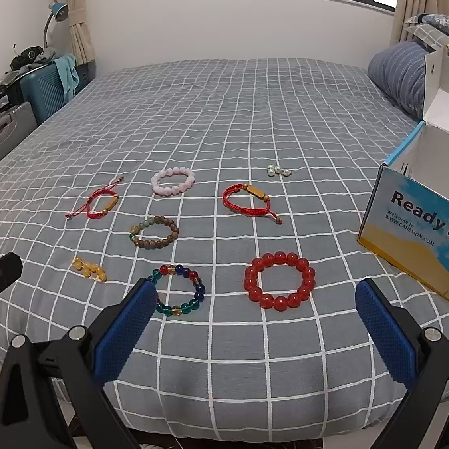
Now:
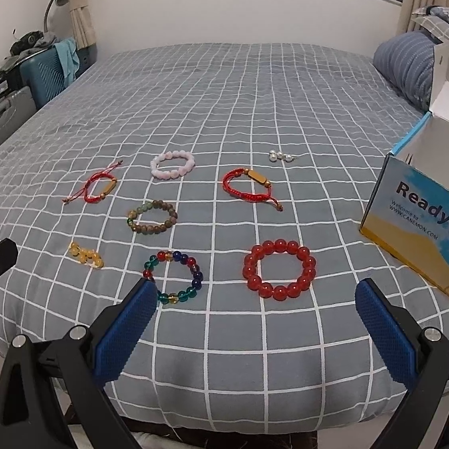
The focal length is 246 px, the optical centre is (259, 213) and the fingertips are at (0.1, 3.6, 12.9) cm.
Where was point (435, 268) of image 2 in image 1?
[433, 273]
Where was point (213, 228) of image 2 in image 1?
[214, 242]
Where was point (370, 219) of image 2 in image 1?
[367, 229]
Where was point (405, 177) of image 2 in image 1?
[399, 186]
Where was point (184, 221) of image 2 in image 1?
[185, 236]
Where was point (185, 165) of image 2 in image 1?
[185, 182]
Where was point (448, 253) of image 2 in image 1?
[445, 258]
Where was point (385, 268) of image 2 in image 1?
[384, 276]
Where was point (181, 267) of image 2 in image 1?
[184, 280]
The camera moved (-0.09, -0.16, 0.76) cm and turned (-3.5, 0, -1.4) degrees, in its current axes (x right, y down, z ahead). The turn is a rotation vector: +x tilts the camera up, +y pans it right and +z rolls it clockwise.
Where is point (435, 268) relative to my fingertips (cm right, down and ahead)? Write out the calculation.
Same point in image 1: (433, 273)
Lens distortion: too large to triangulate
Estimated depth ≈ 22.4 cm
Right of the camera ≈ 20.1 cm
Down from the camera ≈ 6.3 cm
Offset = (right, down, depth) - fingertips = (20.1, 6.3, 22.4) - (0.1, 3.6, 12.9) = (20.0, 2.7, 9.5) cm
Between the fingers? no
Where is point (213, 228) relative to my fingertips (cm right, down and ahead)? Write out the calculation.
Same point in image 1: (214, 242)
Lens distortion: small
Without the rotation = (214, 242) rotated by (3.5, 0, 1.4) degrees = (214, 226)
Shift in y = 226 - 228 = -2 px, too small to triangulate
Estimated depth ≈ 28.1 cm
Right of the camera = (x - centre x) × depth / focal length = (213 - 259) × 28.1 / 246 = -5.3 cm
Down from the camera = (y - centre y) × depth / focal length = (228 - 213) × 28.1 / 246 = 1.7 cm
Offset = (right, down, depth) - fingertips = (-5.3, 1.7, 28.1) - (0.1, 3.6, 12.9) = (-5.4, -1.9, 15.2) cm
Between the fingers? no
